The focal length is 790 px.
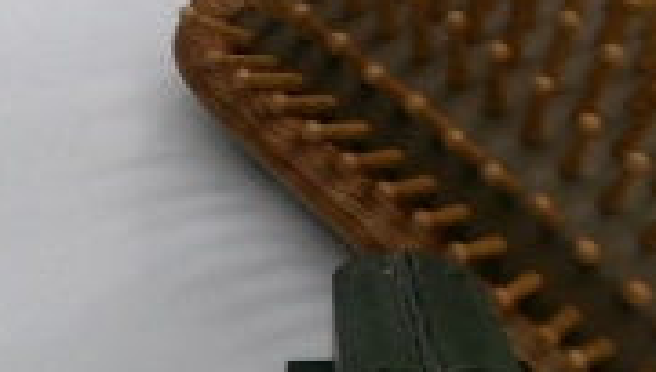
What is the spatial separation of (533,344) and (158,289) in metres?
0.069

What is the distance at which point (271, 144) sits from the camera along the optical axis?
12.5 cm

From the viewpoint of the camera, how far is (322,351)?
13.3cm

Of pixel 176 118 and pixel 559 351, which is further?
pixel 176 118

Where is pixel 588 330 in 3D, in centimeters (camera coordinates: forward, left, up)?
(9.8, -3.2, -1.8)

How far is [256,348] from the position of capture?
13.3cm

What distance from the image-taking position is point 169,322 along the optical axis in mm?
135

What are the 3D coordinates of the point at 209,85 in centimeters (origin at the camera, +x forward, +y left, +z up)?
(13.4, 2.0, 1.6)

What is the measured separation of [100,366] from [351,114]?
0.193 feet

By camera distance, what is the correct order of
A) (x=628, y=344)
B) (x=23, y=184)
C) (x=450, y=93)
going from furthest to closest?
(x=23, y=184) → (x=450, y=93) → (x=628, y=344)

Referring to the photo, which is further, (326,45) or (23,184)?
(23,184)

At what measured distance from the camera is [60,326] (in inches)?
5.27

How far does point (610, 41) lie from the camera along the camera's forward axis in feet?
0.353

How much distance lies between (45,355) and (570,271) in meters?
0.086

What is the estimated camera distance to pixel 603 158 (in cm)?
10.5

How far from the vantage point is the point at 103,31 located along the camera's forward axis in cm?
17.2

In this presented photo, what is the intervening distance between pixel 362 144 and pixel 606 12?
38 millimetres

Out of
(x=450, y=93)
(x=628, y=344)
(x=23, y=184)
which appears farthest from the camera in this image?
(x=23, y=184)

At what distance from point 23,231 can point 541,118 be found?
0.308 feet

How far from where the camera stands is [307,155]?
0.122 m

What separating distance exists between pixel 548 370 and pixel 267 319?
5.4 centimetres

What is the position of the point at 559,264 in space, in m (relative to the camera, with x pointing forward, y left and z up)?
(0.100, -0.029, -0.010)
